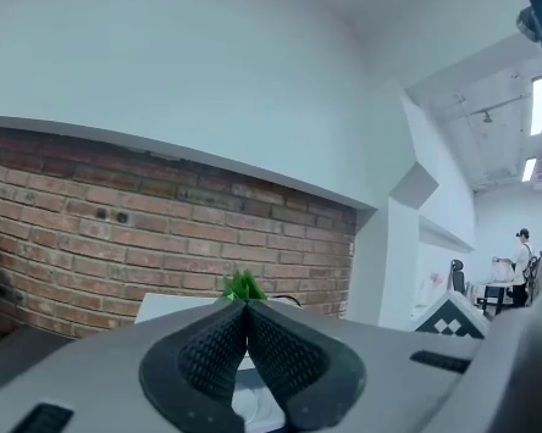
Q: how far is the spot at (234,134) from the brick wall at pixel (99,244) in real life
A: ~54.5 cm.
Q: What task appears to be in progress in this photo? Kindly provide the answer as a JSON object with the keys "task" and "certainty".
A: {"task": "possibly handling or approaching a green object near the gripper's fingertips", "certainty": "low"}
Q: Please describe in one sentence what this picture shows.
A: The picture shows a tilted indoor view over a grey gripper with dark textured fingers, with a green object near their tips, a brick wall beneath a white upper wall, and a person standing in the background at the right.
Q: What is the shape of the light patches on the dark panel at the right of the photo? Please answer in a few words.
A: Diamond-shaped
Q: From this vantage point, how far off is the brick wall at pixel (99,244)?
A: ~41.6 cm.
